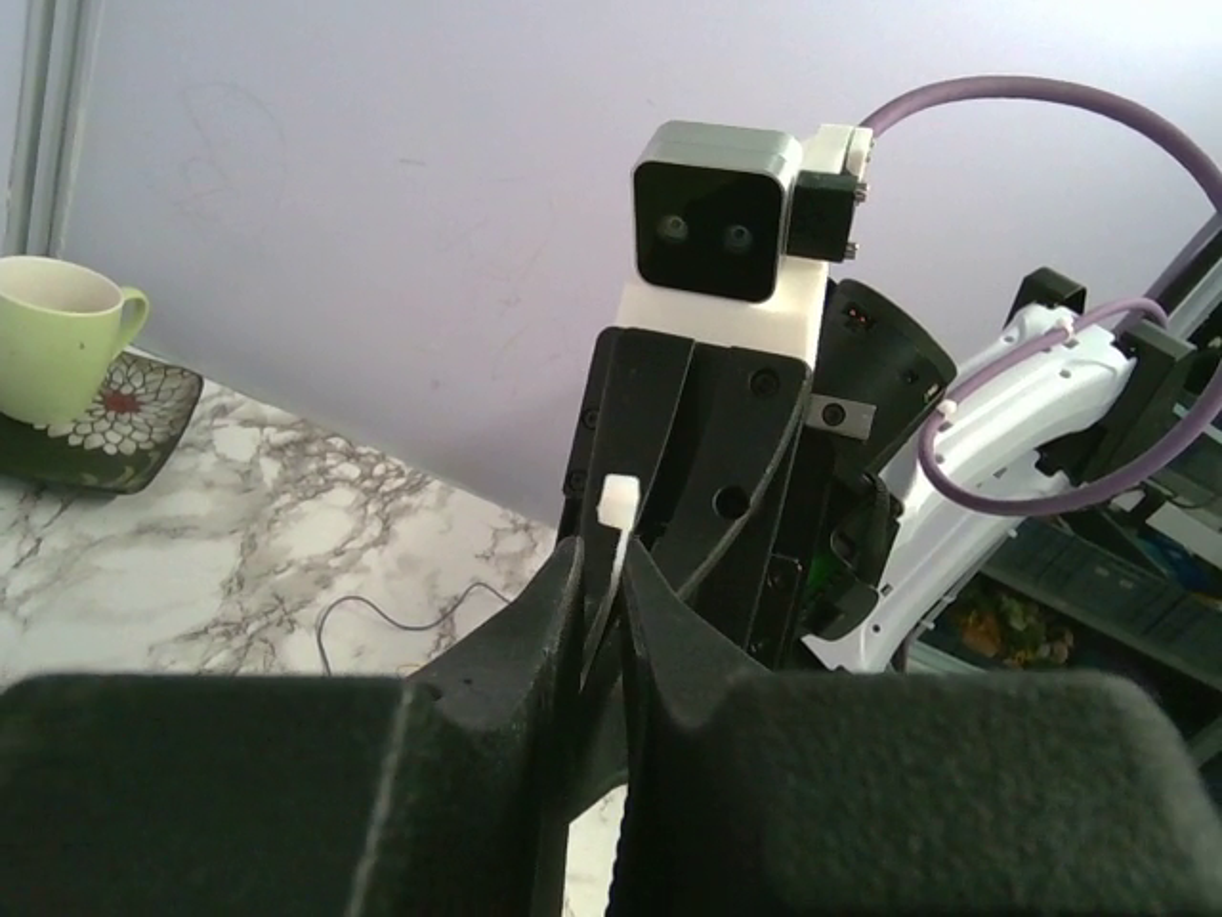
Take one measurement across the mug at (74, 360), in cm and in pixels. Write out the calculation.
Physical size ≈ 11.6 cm
Opposite edges: (74, 264), (74, 419)
Apparent size = 419 − 264 = 155 px
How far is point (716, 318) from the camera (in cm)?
21.6
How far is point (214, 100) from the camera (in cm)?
68.3
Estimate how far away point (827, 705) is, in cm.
3.3
